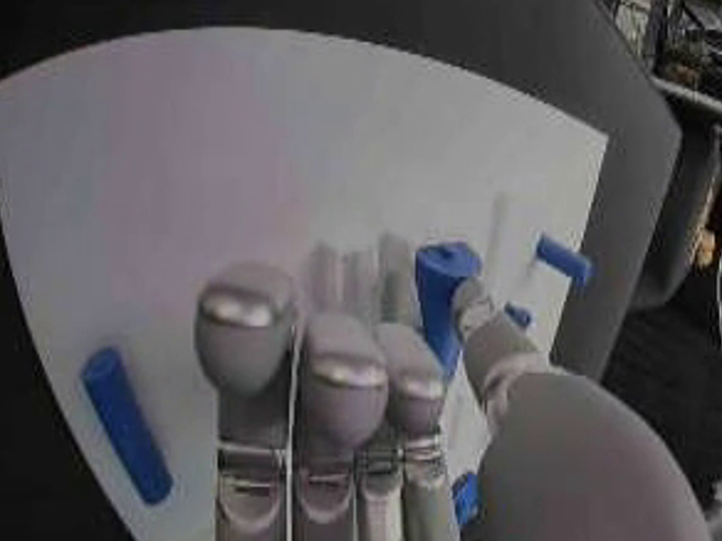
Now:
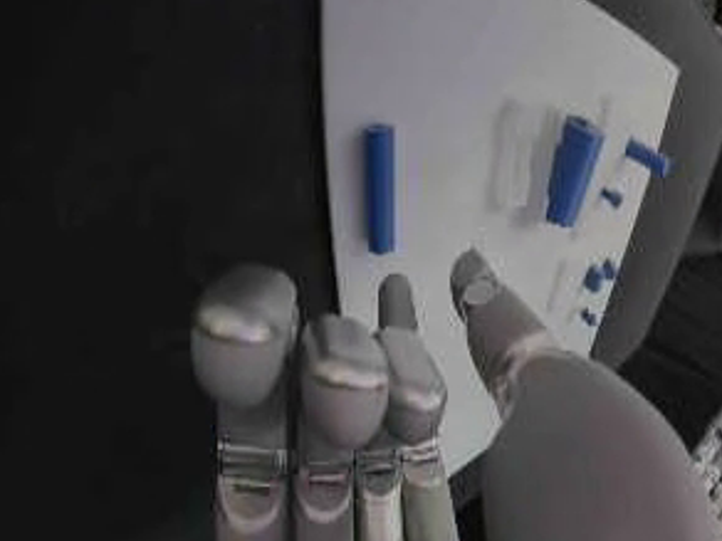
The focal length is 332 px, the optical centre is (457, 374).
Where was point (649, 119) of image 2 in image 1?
[567, 208]
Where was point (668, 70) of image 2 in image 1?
[595, 141]
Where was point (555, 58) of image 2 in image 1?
[402, 164]
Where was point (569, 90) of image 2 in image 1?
[435, 202]
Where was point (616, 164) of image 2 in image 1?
[524, 273]
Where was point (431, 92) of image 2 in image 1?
[186, 283]
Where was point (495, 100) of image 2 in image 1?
[300, 255]
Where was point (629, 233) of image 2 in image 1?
[553, 335]
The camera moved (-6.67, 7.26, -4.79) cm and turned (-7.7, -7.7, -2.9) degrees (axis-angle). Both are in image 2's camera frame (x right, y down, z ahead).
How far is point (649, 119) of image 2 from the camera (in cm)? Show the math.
Match in image 1: (567, 208)
Lens distortion: too large to triangulate
Depth ≈ 27.7 cm
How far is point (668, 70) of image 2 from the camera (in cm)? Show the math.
Match in image 1: (595, 141)
Lens distortion: too large to triangulate
Depth ≈ 25.5 cm
